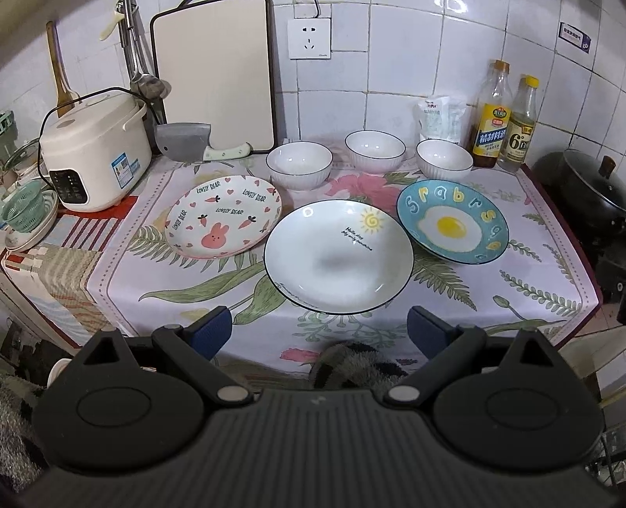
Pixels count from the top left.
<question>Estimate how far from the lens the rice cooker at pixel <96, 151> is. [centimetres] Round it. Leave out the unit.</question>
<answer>43</answer>
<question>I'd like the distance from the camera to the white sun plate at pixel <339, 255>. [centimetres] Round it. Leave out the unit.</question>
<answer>43</answer>
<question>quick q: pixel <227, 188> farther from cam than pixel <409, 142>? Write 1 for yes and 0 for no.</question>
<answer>0</answer>
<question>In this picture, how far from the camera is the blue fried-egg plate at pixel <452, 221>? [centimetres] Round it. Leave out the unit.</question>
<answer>47</answer>
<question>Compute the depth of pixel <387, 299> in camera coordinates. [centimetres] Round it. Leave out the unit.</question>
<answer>34</answer>
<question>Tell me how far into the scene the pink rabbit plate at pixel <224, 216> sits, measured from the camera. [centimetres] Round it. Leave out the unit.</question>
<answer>49</answer>
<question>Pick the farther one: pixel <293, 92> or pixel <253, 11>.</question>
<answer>pixel <293, 92></answer>
